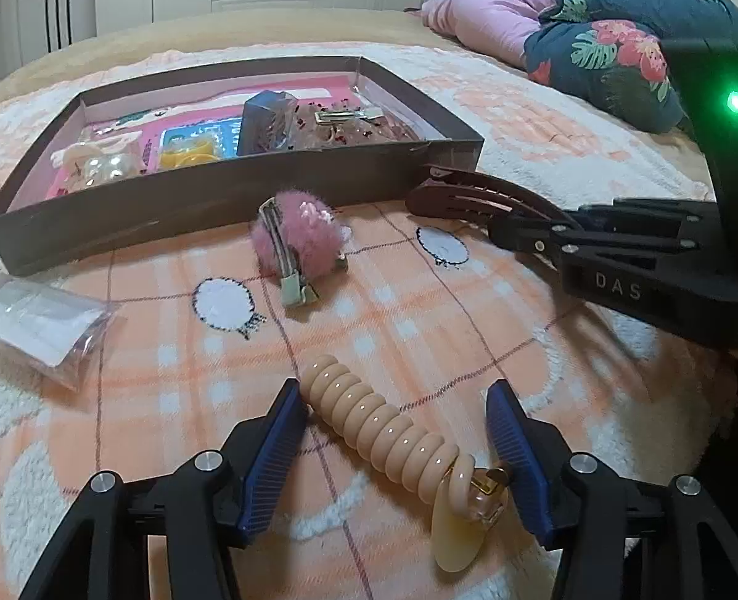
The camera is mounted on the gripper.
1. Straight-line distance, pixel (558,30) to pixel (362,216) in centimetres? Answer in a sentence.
That's roughly 74.3 centimetres.
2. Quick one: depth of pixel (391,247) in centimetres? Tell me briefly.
18.8 centimetres or so.
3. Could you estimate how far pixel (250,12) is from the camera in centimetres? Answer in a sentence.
Pixel (250,12) sits about 110.1 centimetres away.
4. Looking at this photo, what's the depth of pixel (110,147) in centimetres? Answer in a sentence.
The camera is 18.8 centimetres from pixel (110,147).
